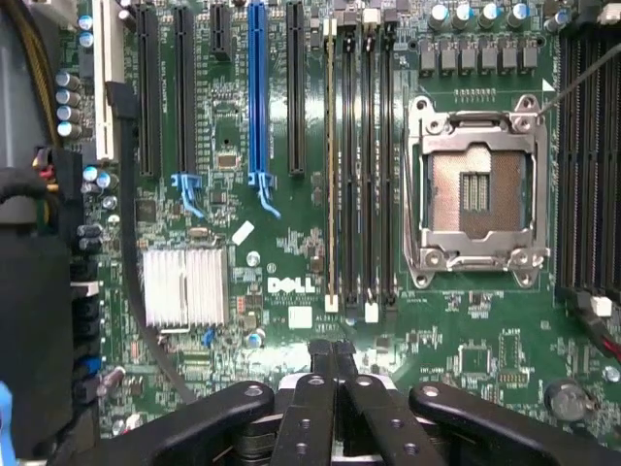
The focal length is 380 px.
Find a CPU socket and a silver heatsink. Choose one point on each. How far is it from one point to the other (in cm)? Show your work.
CPU socket: at (475, 165), depth ≈ 20.3 cm
Silver heatsink: at (186, 290), depth ≈ 21.0 cm
Gap in the image plane ≈ 17.1 cm
Depth gap = 21.0 - 20.3 = 0.7 cm
Distance = √(gap in the image plane² + depth gap²) = √(17.1² + 0.7²) = 17.1 cm
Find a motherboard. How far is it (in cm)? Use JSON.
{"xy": [350, 179], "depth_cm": 20.7}
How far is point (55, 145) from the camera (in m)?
0.21
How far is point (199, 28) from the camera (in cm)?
21.1
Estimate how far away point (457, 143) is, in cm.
20.1
